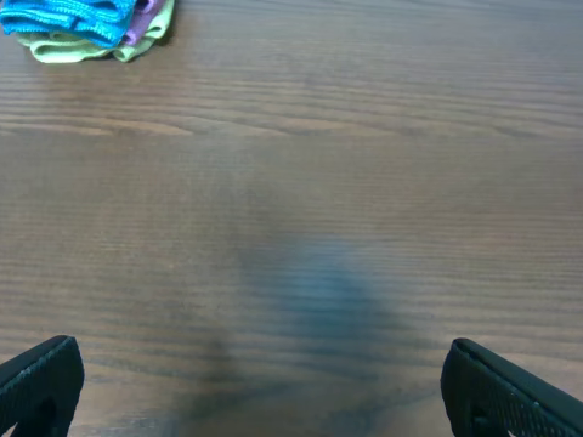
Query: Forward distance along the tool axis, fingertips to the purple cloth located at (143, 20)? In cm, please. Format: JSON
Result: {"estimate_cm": 32.8}
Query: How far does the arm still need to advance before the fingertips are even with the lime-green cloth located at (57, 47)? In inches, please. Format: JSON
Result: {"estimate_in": 12.0}
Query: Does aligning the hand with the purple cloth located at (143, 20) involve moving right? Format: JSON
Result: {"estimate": false}
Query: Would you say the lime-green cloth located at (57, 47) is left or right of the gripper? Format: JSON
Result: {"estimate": "left"}
